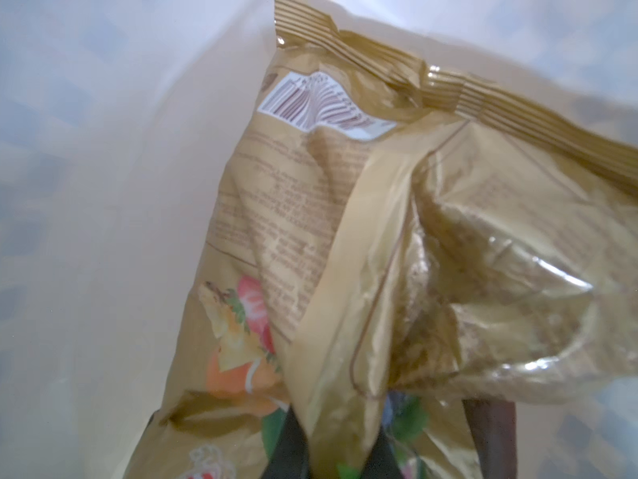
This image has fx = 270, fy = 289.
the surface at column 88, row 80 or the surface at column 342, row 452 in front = The surface at column 342, row 452.
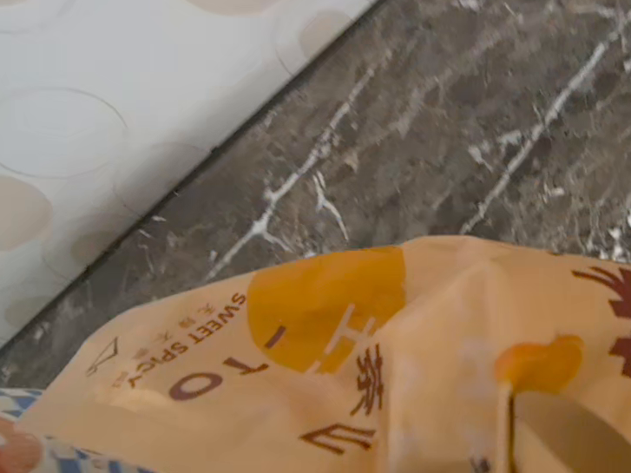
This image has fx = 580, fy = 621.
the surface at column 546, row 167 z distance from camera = 37.1 cm.
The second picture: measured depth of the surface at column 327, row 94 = 53.5 cm.
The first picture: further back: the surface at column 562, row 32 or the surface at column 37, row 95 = The surface at column 37, row 95.
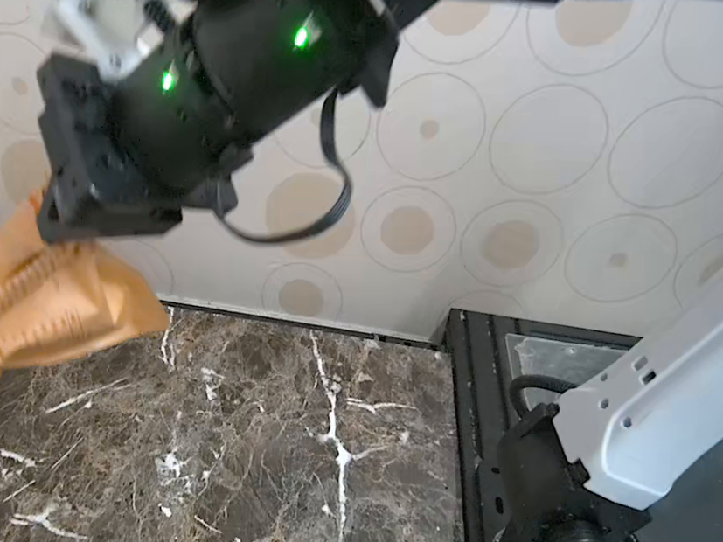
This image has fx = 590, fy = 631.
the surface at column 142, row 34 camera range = 28.9 cm.
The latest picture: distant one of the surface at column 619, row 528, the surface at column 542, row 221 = The surface at column 542, row 221.
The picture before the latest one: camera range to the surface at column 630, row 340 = 11.0 cm.
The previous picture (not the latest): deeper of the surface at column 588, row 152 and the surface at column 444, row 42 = The surface at column 444, row 42.
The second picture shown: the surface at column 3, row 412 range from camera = 33.3 cm.
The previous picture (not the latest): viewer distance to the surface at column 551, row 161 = 36.9 cm.
